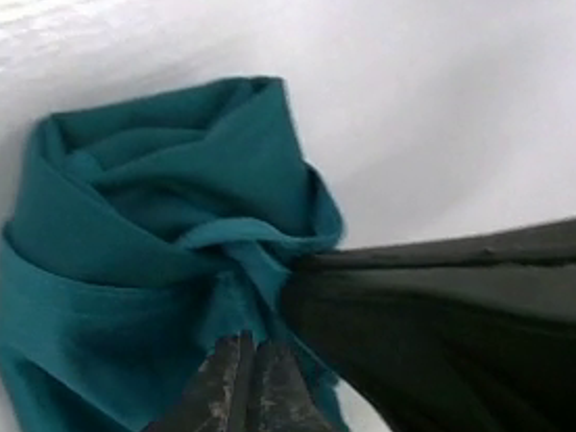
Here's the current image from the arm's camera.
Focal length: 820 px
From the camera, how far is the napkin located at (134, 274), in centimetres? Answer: That's 16.8 centimetres.
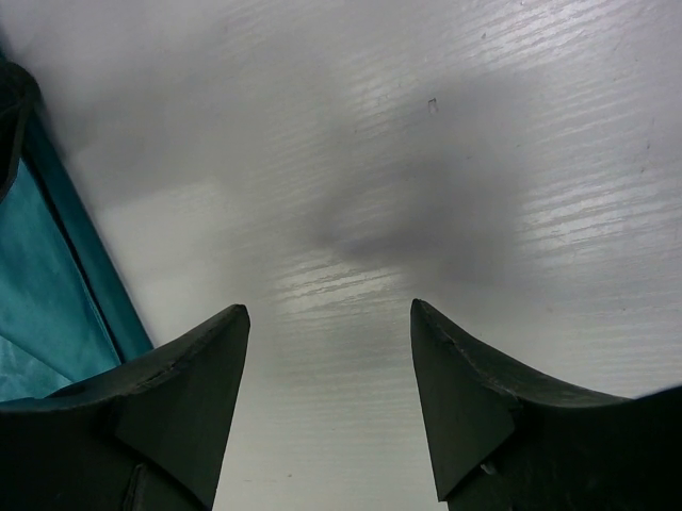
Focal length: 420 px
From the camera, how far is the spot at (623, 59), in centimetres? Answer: That's 12.3 centimetres.
